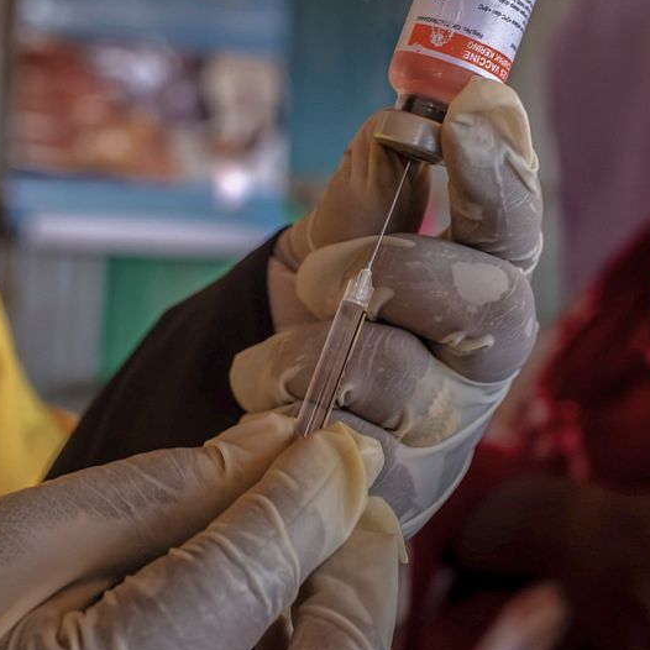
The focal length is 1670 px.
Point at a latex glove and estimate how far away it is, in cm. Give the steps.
Pixel: (417, 297)
Endpoints: (376, 489), (483, 82)
Size in pixels = √((483 − 376)² + (489 − 82)²) = 421 px
Physical size ≈ 7.4 cm
Depth = focal length × physical size ÷ size in pixels = 1670 × 7.4 ÷ 421 = 29.4 cm
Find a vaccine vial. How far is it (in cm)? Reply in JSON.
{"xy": [462, 19], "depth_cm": 29.1}
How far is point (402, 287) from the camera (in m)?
0.292
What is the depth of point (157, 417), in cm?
31.2
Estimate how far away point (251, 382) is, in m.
0.301
